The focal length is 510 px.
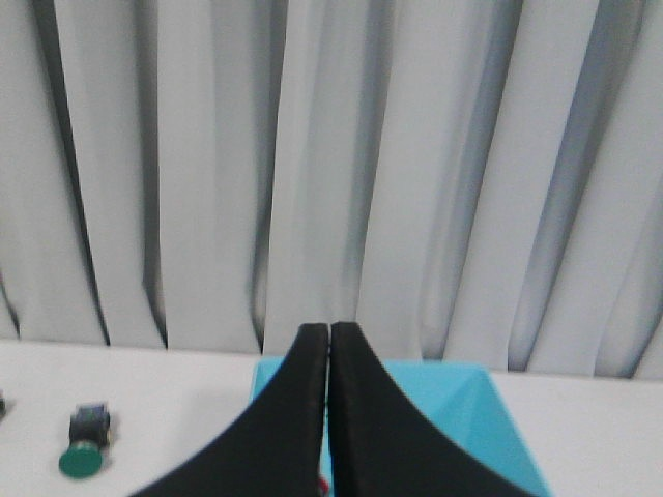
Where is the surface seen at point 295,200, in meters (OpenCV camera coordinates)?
(-0.036, -0.040, 0.566)

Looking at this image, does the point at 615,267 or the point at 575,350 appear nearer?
the point at 615,267

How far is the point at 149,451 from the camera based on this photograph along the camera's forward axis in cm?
53.8

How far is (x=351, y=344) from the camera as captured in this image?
0.100 m

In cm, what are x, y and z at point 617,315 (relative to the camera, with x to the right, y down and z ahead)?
(36.6, 9.9, 64.9)

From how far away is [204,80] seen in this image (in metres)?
0.512

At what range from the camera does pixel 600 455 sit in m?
0.570

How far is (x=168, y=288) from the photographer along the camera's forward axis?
637mm

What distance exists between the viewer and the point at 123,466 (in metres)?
0.519

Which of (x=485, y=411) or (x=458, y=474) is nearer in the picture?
(x=458, y=474)

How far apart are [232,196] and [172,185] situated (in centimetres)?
6.6

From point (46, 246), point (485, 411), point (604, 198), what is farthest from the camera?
point (46, 246)

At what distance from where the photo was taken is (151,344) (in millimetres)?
689

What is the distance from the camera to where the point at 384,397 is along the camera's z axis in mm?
81

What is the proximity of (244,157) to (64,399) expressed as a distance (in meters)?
0.351

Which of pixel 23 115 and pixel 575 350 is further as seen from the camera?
pixel 575 350

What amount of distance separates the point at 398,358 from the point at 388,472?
644mm

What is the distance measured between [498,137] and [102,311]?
1.745ft

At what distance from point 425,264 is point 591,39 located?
0.941 feet

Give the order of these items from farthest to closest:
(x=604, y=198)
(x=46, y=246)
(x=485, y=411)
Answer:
1. (x=46, y=246)
2. (x=604, y=198)
3. (x=485, y=411)

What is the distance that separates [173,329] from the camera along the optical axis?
674 millimetres

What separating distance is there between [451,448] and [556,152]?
53.3cm

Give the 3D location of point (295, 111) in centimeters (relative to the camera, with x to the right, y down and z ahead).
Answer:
(-3.3, -12.9, 52.4)
